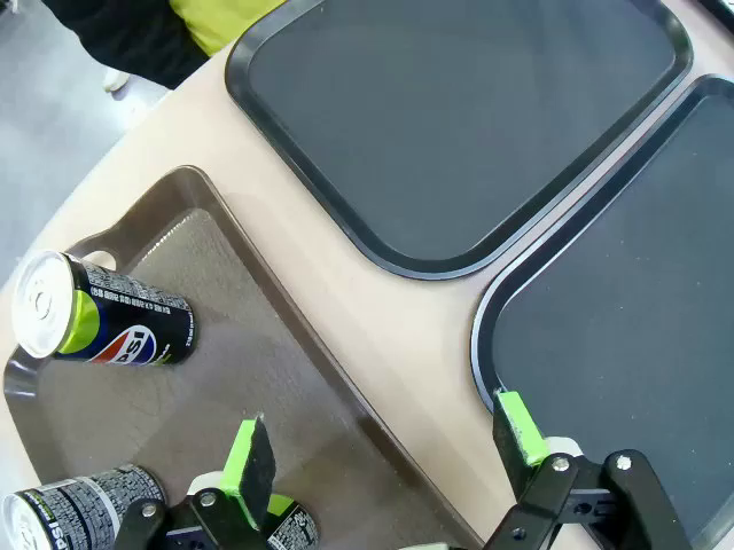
[INFO] more remote of the brown tray at <241, 343> and the Pepsi can at <102, 323>: the brown tray
[INFO] the spot at <30, 157> distance from lens: 118.2 cm
[INFO] Distance (the spot at <224, 210>, the spot at <638, 273>): 26.6 cm
[INFO] the spot at <239, 240> depth estimate: 26.4 cm
[INFO] the spot at <244, 371> camera distance: 25.2 cm
